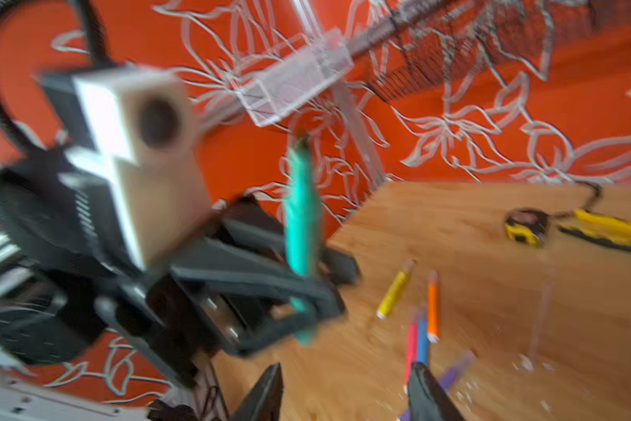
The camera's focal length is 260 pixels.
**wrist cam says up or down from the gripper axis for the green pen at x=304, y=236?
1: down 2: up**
2

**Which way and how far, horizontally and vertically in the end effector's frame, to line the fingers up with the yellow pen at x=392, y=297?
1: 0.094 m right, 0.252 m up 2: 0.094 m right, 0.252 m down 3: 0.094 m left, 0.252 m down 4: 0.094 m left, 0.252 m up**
2

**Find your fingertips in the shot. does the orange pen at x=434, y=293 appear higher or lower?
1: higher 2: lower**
1

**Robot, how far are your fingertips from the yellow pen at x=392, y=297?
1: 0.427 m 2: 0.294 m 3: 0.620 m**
1

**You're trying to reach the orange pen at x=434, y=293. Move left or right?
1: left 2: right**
2

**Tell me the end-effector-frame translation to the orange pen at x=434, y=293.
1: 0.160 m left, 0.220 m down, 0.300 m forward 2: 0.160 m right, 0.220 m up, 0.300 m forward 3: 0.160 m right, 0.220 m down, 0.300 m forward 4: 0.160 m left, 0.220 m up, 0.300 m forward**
3

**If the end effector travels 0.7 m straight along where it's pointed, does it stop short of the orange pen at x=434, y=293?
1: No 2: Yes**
1

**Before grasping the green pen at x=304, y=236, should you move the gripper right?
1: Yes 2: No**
2

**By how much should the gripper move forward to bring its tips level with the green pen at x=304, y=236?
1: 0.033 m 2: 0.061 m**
1

